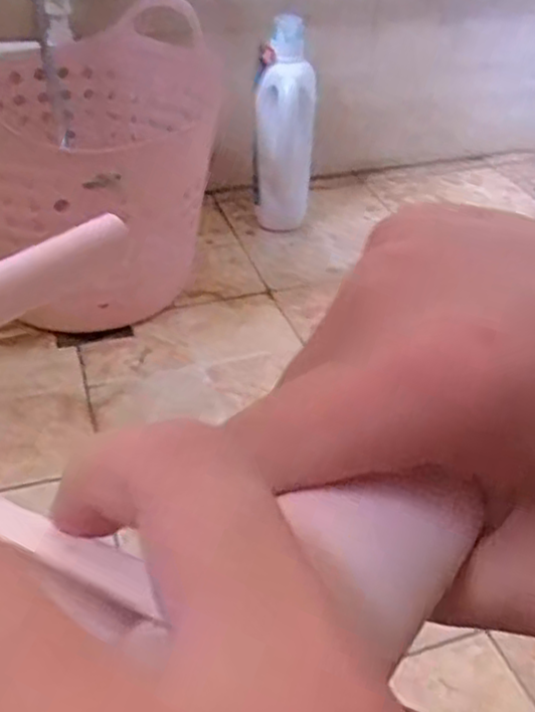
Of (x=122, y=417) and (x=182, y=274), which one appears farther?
(x=182, y=274)

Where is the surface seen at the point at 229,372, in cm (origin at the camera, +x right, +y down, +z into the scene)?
(-4.9, 2.1, 95.4)

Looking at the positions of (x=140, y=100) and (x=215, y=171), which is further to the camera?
(x=215, y=171)

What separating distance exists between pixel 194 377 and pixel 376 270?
2.630 ft

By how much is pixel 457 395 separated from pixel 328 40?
1.244m

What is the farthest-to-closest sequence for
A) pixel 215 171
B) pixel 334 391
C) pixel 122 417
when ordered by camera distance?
pixel 215 171
pixel 122 417
pixel 334 391

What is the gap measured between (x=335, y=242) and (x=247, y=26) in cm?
38.9

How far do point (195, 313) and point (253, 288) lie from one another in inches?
4.36

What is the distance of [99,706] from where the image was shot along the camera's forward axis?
0.075m

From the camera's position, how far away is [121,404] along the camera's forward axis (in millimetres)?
898

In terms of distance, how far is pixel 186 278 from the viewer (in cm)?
112.5

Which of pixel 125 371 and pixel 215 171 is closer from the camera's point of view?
pixel 125 371

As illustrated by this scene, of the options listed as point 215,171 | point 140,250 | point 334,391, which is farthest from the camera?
point 215,171

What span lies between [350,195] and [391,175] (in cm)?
12.0

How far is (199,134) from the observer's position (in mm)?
1019

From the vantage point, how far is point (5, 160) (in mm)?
800

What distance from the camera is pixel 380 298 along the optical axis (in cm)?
14.0

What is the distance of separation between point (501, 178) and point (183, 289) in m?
0.717

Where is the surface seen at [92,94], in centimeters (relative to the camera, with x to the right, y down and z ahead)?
(-27.1, -40.4, 109.0)

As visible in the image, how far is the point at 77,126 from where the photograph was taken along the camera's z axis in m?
1.114

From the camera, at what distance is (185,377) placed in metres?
0.934

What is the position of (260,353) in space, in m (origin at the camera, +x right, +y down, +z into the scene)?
(-0.009, -0.005, 1.007)

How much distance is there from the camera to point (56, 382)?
0.933 m
